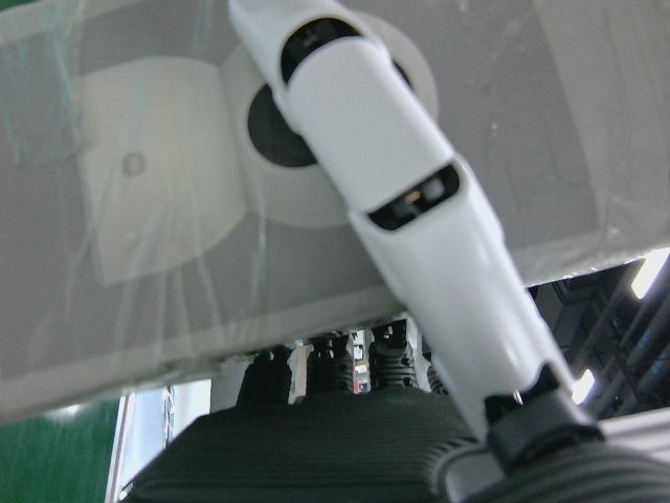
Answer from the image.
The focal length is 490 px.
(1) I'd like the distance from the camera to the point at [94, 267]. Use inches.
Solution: The depth is 6.9 in.
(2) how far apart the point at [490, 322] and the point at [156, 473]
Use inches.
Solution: approx 4.7 in
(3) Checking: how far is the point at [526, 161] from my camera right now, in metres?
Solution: 0.165 m or so.
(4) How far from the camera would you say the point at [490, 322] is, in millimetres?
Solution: It's about 127 mm away.
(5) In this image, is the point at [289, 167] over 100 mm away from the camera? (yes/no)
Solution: yes
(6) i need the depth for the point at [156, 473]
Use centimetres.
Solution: I'd estimate 16.2 cm.
